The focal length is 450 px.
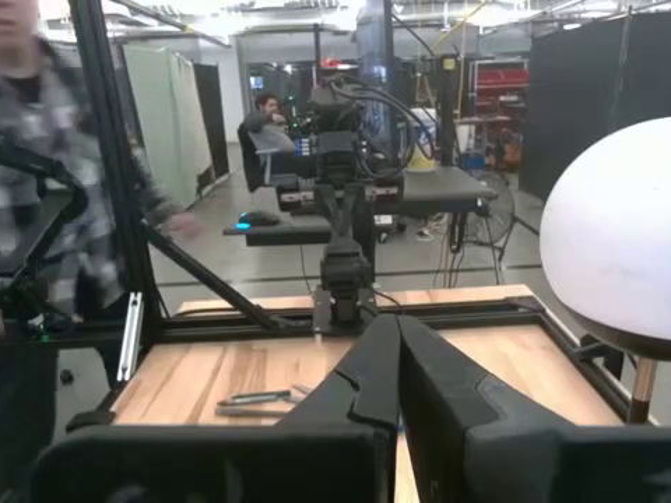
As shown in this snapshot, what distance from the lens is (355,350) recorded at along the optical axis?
0.276ft

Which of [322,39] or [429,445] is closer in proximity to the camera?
[429,445]

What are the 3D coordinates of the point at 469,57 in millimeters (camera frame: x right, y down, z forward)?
(1301, -1882, 4375)

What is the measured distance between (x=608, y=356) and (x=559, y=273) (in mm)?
414

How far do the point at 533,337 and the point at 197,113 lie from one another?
471.6cm

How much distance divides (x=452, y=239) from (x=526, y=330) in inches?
41.76

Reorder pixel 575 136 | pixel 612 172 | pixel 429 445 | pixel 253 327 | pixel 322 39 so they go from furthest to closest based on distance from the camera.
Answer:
pixel 322 39, pixel 575 136, pixel 253 327, pixel 612 172, pixel 429 445

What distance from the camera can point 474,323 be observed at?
0.852 metres

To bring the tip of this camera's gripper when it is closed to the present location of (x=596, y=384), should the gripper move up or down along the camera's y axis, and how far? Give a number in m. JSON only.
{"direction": "down", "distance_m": 0.177}

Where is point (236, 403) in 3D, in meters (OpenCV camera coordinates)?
(-0.144, 0.222, 0.669)

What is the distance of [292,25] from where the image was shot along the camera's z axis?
452.4 cm

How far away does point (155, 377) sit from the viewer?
75.0 centimetres

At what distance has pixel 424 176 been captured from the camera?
1.546 metres

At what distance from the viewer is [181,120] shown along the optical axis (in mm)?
4678

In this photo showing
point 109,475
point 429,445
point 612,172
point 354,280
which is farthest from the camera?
point 354,280

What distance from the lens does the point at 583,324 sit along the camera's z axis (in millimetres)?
377

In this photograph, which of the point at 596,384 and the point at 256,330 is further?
the point at 256,330

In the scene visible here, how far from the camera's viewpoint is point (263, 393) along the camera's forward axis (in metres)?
0.695

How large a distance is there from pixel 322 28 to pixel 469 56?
1461 millimetres

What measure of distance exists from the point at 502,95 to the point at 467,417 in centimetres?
491.9

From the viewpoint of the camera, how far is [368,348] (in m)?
0.084

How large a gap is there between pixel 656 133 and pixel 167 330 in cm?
80.6

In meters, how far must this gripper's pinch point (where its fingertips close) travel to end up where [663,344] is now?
0.315

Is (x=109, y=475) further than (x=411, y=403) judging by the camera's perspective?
No

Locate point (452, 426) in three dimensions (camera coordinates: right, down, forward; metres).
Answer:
(0.017, 0.025, 0.064)

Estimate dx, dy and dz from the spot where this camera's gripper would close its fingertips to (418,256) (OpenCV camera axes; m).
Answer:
(0.626, 0.019, 3.369)

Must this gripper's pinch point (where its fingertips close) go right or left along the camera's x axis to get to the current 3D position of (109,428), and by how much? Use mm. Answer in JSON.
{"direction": "left", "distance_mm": 32}
